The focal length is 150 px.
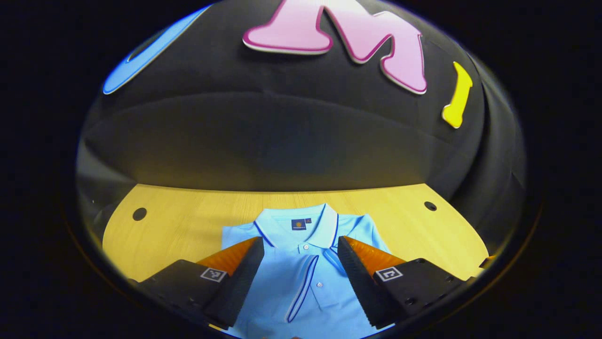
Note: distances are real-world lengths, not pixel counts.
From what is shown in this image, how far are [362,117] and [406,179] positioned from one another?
0.32m

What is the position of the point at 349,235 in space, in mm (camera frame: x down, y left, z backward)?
(130, -83, -247)

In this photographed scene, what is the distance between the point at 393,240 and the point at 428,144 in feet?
1.06

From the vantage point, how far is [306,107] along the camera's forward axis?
0.20 m

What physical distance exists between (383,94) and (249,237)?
36.1 cm

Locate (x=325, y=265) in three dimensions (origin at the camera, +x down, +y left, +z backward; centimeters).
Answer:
(16.0, -3.2, -19.0)

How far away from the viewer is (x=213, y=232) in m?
0.22

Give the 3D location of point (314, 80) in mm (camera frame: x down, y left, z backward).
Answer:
(-145, -14, -175)

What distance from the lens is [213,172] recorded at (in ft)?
0.83

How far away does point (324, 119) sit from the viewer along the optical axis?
224 millimetres

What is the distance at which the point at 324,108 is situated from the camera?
0.688 ft

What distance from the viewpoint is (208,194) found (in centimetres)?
30.3

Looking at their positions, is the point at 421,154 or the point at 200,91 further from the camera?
the point at 421,154

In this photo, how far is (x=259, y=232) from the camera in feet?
0.77

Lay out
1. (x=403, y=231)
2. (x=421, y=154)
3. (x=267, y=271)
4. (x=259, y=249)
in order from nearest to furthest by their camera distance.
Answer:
(x=259, y=249) < (x=267, y=271) < (x=403, y=231) < (x=421, y=154)

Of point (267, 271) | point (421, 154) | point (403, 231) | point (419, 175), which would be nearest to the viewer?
point (267, 271)

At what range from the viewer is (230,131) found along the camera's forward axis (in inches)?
8.00

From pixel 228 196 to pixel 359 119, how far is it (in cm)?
32.1

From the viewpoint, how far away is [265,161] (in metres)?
0.26

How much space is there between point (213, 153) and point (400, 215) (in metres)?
0.43

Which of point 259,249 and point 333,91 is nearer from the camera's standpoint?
point 259,249

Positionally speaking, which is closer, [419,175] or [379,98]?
[379,98]

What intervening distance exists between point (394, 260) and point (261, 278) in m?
0.18
